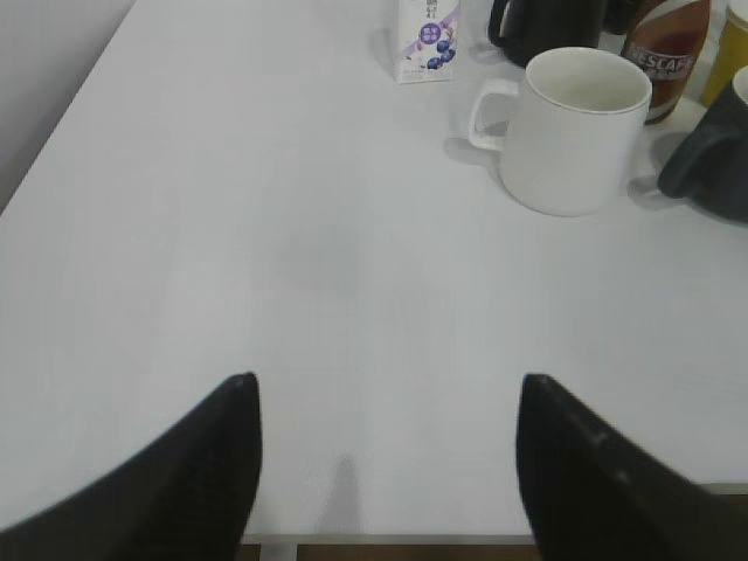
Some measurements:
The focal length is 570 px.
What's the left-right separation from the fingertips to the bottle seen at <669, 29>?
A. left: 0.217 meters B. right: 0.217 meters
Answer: B.
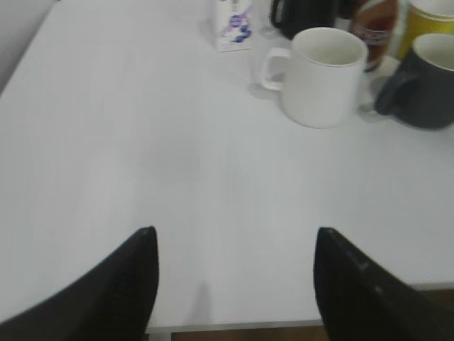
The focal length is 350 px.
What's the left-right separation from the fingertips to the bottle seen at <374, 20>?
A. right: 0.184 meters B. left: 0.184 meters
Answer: A.
